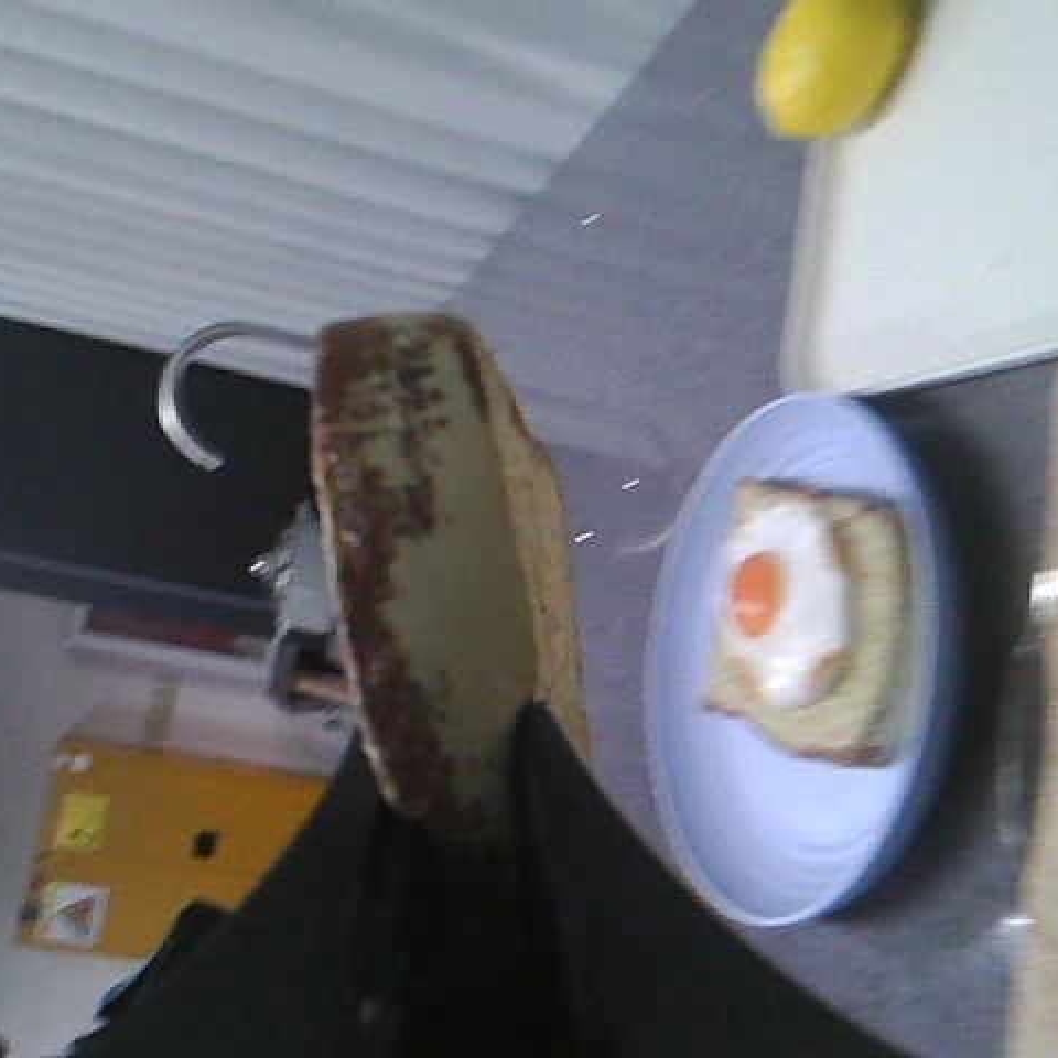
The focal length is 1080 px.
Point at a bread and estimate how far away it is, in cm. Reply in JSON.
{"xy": [433, 474], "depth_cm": 10.3}
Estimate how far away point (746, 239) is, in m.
0.614
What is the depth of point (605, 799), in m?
0.092
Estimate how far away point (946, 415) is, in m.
0.412
